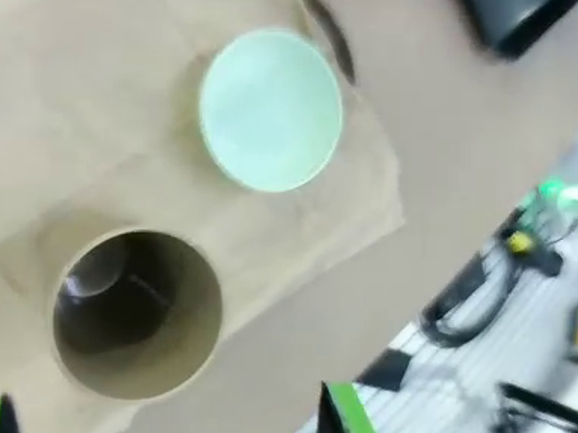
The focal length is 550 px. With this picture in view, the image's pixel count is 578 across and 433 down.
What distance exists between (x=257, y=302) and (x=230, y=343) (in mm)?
43

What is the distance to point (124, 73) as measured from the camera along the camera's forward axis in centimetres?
37.3

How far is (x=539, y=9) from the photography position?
61.4cm

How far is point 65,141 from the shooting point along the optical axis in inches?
14.08

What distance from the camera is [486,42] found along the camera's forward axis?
0.56 m

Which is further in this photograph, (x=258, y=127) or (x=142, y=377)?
(x=258, y=127)

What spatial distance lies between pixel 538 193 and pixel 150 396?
81.2 cm

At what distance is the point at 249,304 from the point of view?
429 mm

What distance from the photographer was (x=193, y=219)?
16.32 inches

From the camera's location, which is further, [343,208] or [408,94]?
[408,94]

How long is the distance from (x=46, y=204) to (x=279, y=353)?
24.5 cm

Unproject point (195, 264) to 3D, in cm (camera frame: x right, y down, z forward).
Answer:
(-4.7, 2.4, 27.4)

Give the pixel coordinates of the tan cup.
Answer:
[136,314]

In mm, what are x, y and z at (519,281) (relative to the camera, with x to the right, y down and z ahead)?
(404, 106, 893)

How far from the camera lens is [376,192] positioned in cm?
48.2

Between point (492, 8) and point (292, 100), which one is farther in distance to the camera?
point (492, 8)

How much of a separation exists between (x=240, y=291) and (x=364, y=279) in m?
0.15

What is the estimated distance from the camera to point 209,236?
421mm
